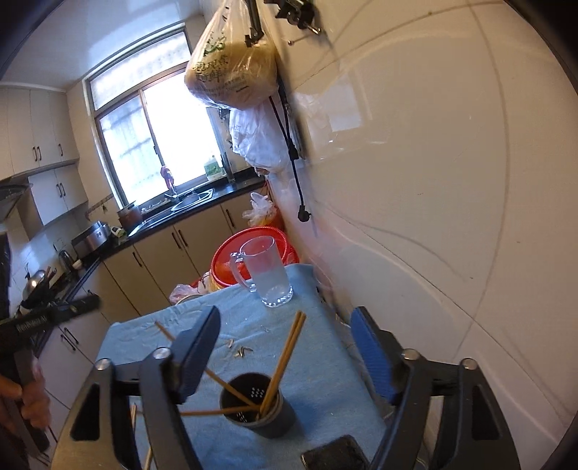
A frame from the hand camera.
> Say which is nearer to the lens: the surface at (379, 367) or the dark holder located at (258, 409). Use a full sentence.
Comparing the surface at (379, 367) with the dark holder located at (258, 409), the nearer to the camera is the surface at (379, 367).
> What depth would a depth sensor at the camera report for the cloth-covered worktop located at (318, 362) (inches)? Use a full sentence.
From where the picture was taken, the cloth-covered worktop located at (318, 362) is about 14.1 inches away.
> Which sits in front relative to the camera, the surface at (158, 126) or the surface at (333, 361)? Use a full sentence.
From the camera's viewpoint, the closer of the surface at (158, 126) and the surface at (333, 361) is the surface at (333, 361).
> Please identify which of the surface at (138, 331) and the surface at (438, 128) is nearest the camera. Use a full sentence.
The nearer to the camera, of the surface at (138, 331) and the surface at (438, 128), is the surface at (438, 128).
> At what distance from the camera does the surface at (136, 189) appear (inches)? Use a full sentence.
From the look of it, the surface at (136, 189) is 69.7 inches from the camera.
> What's the distance between the surface at (444, 276) and the cloth-covered worktop located at (318, 362) (inches)? Use a full sentence.
The 3D distance between the surface at (444, 276) and the cloth-covered worktop located at (318, 362) comes to 10.2 inches.
> From the camera, how far is the surface at (444, 276) (inches)? Tell me briefly.
The depth at the surface at (444, 276) is 8.4 inches.
